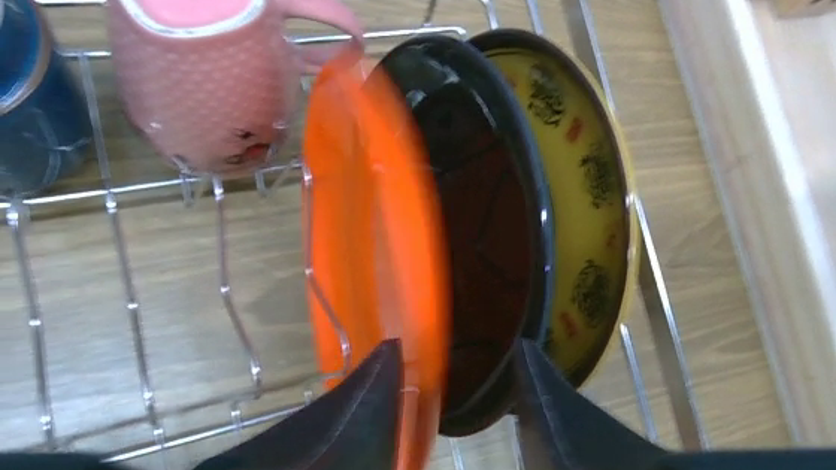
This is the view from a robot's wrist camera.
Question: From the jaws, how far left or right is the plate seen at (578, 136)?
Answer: About 4.0 cm to the right.

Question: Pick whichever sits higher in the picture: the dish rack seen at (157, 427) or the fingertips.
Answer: In the picture, the fingertips appear higher than the dish rack seen at (157, 427).

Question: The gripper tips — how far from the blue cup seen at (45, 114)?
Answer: 17.1 cm, roughly.

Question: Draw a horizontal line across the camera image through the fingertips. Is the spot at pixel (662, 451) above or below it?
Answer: The spot at pixel (662, 451) appears below the fingertips in the camera image.

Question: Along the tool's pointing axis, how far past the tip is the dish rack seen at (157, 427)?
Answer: The dish rack seen at (157, 427): 3.6 cm.

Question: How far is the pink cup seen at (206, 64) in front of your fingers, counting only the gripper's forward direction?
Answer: The pink cup seen at (206, 64) is 9.3 cm ahead.

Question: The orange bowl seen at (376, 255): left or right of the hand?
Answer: Easy: left.

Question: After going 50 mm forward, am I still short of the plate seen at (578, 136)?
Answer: yes

